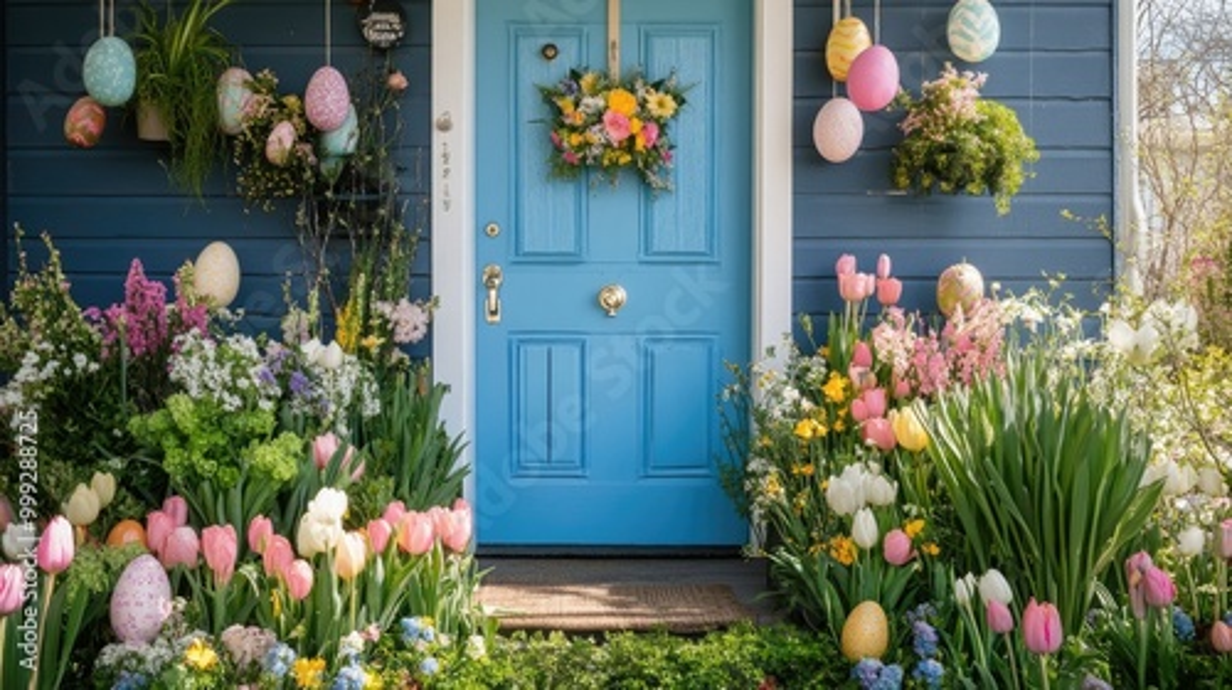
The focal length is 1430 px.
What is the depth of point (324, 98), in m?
4.414
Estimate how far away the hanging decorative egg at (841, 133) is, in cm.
447.3
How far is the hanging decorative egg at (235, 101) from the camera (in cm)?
447.7
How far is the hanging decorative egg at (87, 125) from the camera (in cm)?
454.7
